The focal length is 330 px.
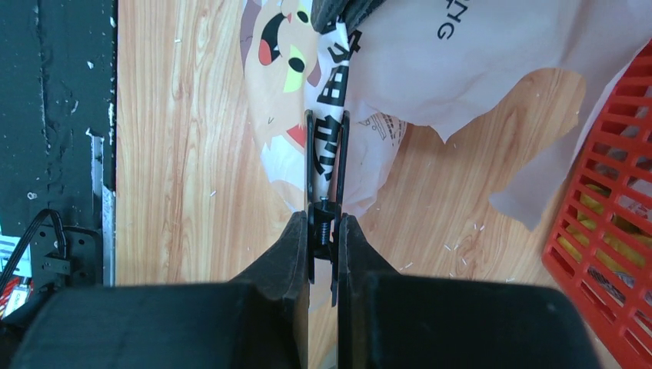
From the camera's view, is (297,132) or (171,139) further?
(171,139)

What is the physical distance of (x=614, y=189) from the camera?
24.3cm

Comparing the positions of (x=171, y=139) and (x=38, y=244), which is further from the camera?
(x=38, y=244)

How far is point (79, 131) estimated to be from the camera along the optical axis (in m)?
0.311

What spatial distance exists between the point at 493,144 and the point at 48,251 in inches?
18.38

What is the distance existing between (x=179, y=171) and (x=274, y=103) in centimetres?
17.1

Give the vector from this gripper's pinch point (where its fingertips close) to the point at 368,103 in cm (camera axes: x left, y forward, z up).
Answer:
(-3.0, 2.3, 5.9)

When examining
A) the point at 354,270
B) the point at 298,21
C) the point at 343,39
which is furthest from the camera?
the point at 298,21

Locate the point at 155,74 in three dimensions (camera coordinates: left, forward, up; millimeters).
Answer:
(150, 294, 97)

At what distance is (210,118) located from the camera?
30.4 cm

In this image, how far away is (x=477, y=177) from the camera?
0.311 meters

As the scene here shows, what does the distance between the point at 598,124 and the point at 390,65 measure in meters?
0.228

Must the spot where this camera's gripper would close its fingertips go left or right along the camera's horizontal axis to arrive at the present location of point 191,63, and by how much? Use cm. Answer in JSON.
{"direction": "left", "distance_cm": 11.0}

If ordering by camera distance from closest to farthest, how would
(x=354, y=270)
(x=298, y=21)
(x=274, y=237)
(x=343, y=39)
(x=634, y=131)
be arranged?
1. (x=354, y=270)
2. (x=343, y=39)
3. (x=298, y=21)
4. (x=634, y=131)
5. (x=274, y=237)

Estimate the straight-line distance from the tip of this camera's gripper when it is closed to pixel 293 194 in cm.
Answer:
4.7

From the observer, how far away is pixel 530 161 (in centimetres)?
30.2

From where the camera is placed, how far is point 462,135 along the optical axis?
0.982ft

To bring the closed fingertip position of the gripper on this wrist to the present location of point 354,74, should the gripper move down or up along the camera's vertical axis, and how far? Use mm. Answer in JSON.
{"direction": "up", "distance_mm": 71}

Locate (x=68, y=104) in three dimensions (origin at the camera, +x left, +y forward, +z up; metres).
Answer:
(0.236, 0.304, 0.072)

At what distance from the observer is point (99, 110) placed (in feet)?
0.999

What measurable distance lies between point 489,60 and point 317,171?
0.311 ft

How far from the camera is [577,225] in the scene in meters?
0.276

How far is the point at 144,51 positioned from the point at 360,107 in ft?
0.735

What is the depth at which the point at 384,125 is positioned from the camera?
18.9cm

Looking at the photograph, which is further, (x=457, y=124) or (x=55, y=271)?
(x=55, y=271)

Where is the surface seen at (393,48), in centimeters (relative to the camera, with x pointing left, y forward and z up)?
(-3.3, 15.1, 6.2)

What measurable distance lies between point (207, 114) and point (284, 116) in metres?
0.142
